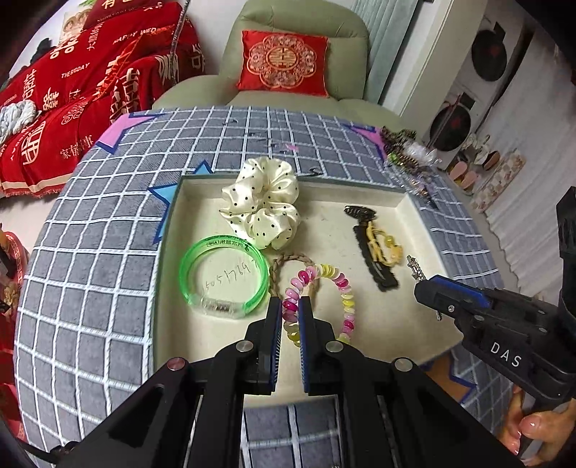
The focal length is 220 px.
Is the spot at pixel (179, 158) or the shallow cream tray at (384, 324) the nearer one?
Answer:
The shallow cream tray at (384, 324).
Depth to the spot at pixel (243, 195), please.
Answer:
18.3 centimeters.
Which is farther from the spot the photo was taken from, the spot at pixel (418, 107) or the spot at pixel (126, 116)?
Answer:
The spot at pixel (418, 107).
